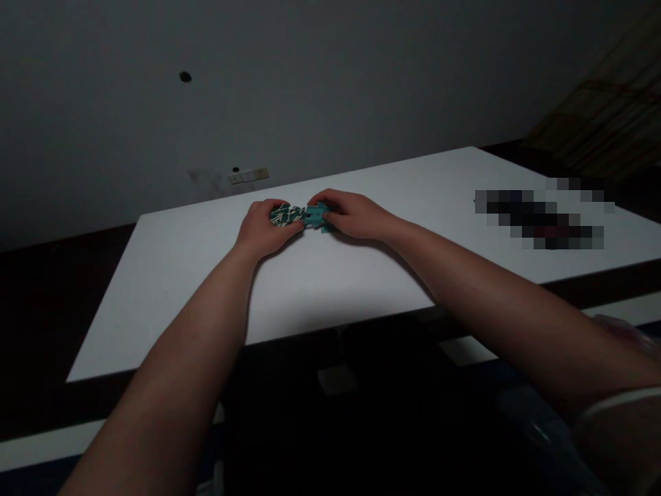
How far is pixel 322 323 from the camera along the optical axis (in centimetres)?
30.2

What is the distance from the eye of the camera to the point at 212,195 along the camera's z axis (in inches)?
47.39

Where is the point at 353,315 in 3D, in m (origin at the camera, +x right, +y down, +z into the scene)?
(0.030, 0.124, 0.310)

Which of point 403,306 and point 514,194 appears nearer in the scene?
point 403,306

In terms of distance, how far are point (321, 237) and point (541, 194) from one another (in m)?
0.351

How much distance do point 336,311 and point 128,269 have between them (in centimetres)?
40.4

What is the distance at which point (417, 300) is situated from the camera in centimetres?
32.4

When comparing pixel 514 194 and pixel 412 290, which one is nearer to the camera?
pixel 412 290

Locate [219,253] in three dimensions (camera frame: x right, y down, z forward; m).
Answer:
(-0.204, 0.014, 0.361)

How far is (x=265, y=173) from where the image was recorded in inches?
47.03

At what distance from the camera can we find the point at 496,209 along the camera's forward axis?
433 mm

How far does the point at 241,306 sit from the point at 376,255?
0.239m

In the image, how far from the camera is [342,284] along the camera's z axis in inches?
13.25

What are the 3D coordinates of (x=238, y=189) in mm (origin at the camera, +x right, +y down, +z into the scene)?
(-561, -467, 1209)

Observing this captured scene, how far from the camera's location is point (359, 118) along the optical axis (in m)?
1.218

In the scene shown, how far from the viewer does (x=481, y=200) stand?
444 millimetres

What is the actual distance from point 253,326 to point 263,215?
0.224 m

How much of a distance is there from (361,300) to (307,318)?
0.085m

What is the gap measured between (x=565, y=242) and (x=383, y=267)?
0.261m

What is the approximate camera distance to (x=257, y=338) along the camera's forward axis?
286 millimetres
